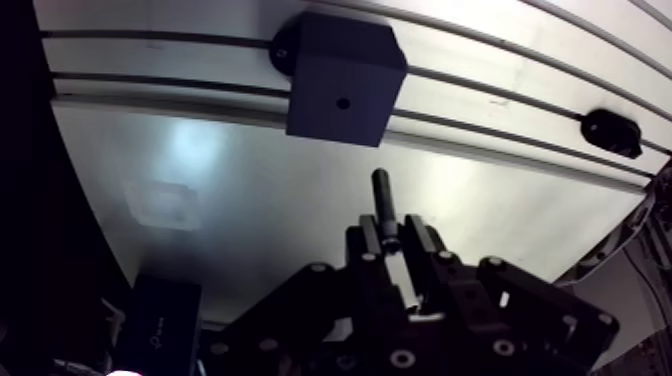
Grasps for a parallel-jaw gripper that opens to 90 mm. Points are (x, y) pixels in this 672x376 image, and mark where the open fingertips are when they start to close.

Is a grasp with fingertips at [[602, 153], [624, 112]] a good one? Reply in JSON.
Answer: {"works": true}

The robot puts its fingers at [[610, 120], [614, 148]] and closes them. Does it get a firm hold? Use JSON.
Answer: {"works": false, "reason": "slips"}

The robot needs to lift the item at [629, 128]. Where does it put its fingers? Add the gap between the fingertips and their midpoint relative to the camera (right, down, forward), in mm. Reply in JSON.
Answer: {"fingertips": [[598, 157], [629, 108]], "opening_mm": 76, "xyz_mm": [338, -67, 346]}

